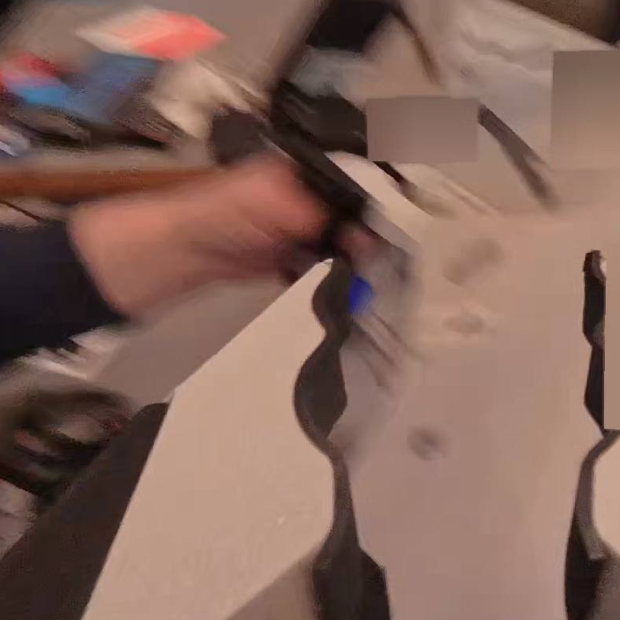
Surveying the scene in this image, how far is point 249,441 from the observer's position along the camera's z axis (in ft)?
0.290

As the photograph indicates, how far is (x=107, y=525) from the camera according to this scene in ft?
0.262

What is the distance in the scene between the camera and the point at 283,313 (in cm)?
11.6

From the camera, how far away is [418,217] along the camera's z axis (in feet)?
1.085

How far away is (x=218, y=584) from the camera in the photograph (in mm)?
70

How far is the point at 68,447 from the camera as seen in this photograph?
0.469m

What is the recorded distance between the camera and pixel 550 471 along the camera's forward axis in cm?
45.4

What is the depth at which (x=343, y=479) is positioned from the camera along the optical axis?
0.262 feet
